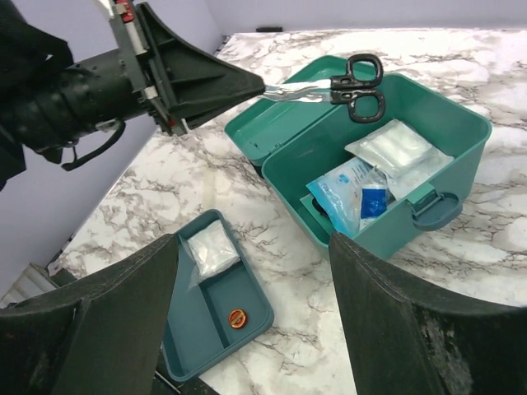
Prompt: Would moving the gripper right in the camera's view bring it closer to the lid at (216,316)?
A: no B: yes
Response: A

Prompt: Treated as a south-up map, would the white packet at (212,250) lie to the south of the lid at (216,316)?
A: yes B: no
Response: A

